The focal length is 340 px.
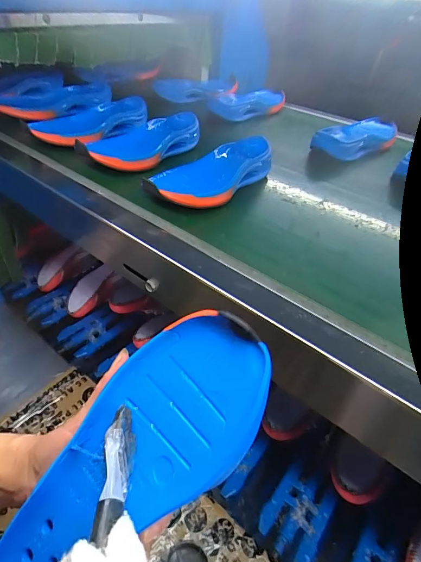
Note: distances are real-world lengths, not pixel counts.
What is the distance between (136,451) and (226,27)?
1.150 metres

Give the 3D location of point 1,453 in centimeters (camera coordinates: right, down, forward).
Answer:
(-16.2, 13.4, 26.2)

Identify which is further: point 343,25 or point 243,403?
point 343,25

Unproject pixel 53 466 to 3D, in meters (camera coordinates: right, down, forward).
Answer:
(-0.105, 0.125, 0.227)

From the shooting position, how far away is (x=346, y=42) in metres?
1.299

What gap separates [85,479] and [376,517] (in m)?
0.542

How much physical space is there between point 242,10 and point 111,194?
32.81 inches

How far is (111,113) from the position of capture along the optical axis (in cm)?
64.3

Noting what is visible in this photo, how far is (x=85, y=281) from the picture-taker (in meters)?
0.860

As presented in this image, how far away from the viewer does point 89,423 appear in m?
0.235

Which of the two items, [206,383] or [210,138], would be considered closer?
[206,383]

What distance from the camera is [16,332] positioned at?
760 millimetres

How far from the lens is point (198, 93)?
2.707 feet

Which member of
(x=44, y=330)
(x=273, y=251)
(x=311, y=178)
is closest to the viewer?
(x=273, y=251)

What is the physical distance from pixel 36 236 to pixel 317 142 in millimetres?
864

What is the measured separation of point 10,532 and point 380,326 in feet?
1.104

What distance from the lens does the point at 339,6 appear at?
1.108m

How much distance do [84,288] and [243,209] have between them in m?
0.537

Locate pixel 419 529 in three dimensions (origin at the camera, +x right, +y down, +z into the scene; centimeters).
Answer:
(31.9, 37.9, 51.6)

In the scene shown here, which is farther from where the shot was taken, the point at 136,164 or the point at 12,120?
the point at 12,120

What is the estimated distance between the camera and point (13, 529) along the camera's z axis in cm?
22.4

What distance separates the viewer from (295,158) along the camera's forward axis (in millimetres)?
630

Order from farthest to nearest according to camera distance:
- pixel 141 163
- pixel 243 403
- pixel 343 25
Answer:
pixel 343 25 > pixel 141 163 > pixel 243 403
